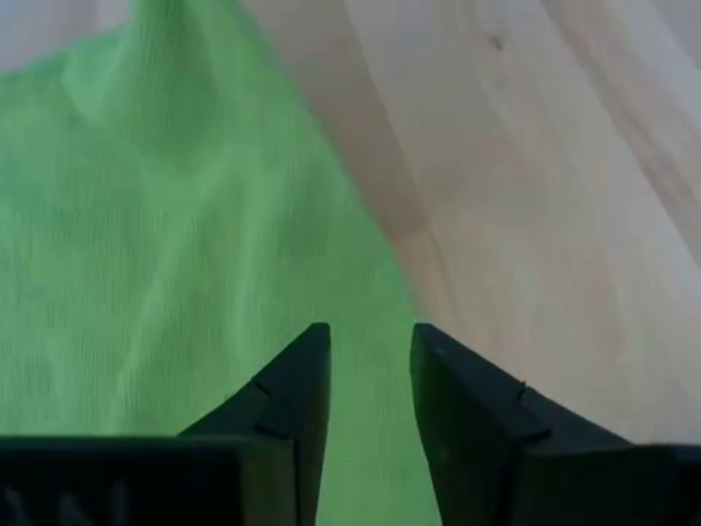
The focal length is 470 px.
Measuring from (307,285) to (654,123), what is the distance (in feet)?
0.555

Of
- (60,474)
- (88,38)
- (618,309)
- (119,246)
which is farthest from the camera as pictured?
(88,38)

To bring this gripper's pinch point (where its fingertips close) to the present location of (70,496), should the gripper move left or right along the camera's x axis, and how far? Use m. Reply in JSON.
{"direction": "left", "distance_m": 0.026}

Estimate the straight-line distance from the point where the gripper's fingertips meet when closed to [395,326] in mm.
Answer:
83

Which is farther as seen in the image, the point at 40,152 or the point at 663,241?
the point at 40,152

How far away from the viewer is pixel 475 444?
0.232 feet

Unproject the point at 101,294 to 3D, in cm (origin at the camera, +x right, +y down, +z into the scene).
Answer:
(-11.5, 1.5, 21.2)

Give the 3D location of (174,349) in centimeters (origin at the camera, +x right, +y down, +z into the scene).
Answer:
(-7.5, 3.7, 19.8)

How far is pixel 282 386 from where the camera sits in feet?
0.236

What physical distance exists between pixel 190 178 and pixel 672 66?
0.232 metres

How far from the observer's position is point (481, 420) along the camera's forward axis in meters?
0.069

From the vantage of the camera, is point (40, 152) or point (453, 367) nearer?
point (453, 367)

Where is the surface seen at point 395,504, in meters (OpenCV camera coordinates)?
(0.016, 0.087, 0.169)

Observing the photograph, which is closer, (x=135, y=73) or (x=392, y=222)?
(x=392, y=222)

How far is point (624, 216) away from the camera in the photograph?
199 millimetres

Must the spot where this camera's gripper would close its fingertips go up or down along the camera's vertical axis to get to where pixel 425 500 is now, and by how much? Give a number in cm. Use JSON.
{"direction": "down", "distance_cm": 6.5}

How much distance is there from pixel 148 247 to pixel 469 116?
16.4cm

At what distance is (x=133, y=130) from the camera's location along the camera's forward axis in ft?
0.799

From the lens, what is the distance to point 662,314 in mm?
183

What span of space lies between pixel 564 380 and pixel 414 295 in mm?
64

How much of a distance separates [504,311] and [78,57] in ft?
0.888

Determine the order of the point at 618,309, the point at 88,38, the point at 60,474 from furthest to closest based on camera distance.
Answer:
1. the point at 88,38
2. the point at 618,309
3. the point at 60,474

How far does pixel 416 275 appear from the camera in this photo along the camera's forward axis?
0.200 m

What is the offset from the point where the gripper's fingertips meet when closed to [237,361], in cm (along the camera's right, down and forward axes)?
(-5.2, 2.0, 8.1)

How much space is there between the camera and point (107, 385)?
0.644ft

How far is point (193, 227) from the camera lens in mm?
216
